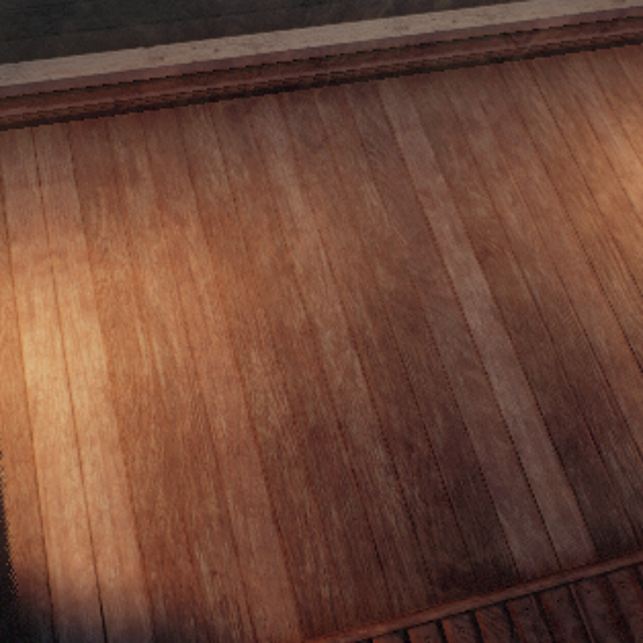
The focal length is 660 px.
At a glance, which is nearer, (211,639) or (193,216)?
(211,639)

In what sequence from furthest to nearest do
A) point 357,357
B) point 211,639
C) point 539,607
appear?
point 357,357
point 539,607
point 211,639

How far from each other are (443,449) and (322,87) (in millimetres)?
2237

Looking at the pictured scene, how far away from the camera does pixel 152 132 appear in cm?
366

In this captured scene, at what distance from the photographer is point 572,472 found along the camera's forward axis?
3.21 meters

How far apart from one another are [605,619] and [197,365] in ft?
7.01

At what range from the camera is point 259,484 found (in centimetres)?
294

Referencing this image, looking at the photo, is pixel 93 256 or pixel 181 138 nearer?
pixel 93 256

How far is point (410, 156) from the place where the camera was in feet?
12.7

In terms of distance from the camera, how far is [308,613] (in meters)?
2.75

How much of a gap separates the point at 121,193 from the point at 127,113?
0.54 m

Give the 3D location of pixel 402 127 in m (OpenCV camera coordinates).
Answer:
(0.45, -1.12, 3.94)

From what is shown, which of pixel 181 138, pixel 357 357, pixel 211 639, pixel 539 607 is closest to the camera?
pixel 211 639

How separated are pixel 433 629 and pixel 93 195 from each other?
2685mm

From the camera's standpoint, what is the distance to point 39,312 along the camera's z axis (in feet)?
10.2

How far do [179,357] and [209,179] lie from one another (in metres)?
1.06

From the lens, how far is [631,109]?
4.26 metres

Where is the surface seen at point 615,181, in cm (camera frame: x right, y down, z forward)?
(168, -80, 400)

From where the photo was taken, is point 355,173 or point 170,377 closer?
point 170,377

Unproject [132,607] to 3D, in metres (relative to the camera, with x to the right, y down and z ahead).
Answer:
(-0.80, 1.20, 2.64)

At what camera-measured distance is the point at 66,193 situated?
11.2 feet

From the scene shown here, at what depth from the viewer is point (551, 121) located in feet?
13.5

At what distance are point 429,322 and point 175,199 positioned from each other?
149cm
